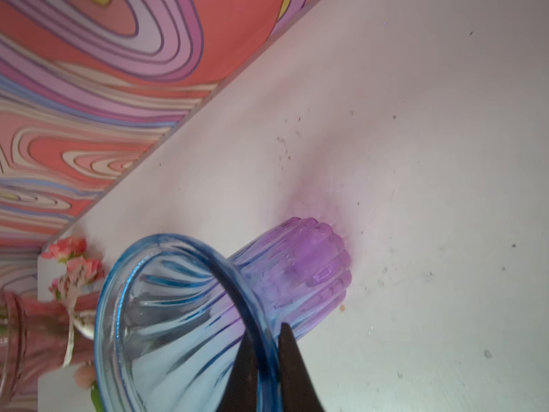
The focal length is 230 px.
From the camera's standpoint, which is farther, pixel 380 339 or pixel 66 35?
pixel 66 35

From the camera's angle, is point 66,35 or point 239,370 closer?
point 239,370

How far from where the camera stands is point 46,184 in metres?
0.499

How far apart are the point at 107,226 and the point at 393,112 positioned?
0.599 metres

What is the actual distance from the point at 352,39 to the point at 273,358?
369 mm

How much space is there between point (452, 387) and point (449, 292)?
0.080m

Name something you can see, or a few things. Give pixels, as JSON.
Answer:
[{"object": "purple vase", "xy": [304, 271]}]

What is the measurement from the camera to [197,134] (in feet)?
1.405

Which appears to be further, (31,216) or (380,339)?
(31,216)

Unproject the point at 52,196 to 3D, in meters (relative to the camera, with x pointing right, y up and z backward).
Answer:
(-0.543, 0.023, -0.537)

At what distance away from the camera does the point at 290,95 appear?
0.349 m

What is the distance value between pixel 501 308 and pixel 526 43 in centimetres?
24.0

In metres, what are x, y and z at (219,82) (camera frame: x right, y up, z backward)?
(-0.109, 0.225, -0.444)

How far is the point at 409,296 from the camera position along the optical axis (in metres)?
0.247

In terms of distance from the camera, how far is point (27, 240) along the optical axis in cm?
63.9

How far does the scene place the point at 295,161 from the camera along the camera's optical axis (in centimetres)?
32.9

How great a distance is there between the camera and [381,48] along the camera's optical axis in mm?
299

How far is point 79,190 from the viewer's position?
1.805ft
